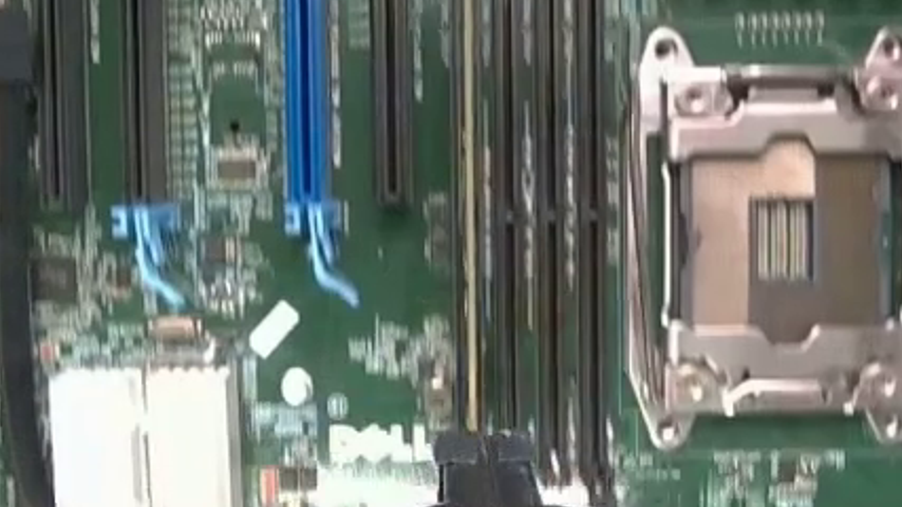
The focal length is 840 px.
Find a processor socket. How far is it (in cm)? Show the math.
Location: (778, 178)
Edges: (779, 67), (782, 413)
Apparent span = √((782 - 779)² + (413 - 67)²) = 346 px
Actual span ≈ 8.4 cm
Distance from the camera = focal length · actual span / apparent span = 840 · 8.4 / 346 = 20.4 cm
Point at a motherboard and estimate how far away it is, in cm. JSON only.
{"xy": [482, 77], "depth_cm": 20.4}
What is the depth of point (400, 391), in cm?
20.9
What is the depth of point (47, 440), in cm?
21.0
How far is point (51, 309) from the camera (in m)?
0.211
